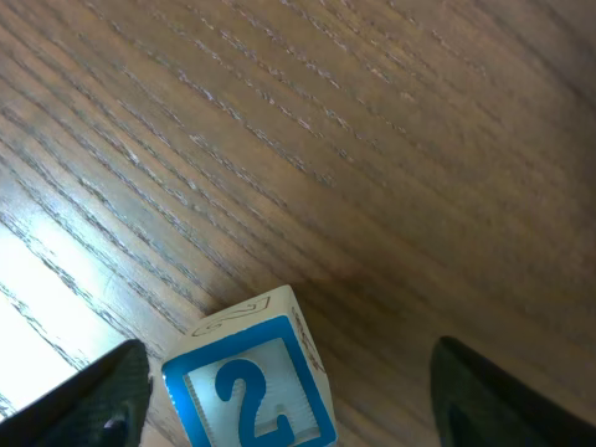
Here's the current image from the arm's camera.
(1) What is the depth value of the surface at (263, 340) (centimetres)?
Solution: 8.2 cm
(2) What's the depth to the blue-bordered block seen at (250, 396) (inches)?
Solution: 3.3 in
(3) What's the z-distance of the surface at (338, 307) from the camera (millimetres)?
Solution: 113 mm
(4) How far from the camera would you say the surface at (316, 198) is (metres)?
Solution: 0.112 m
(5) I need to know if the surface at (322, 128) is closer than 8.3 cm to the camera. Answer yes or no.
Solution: no
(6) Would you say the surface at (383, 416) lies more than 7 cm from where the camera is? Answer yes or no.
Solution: yes
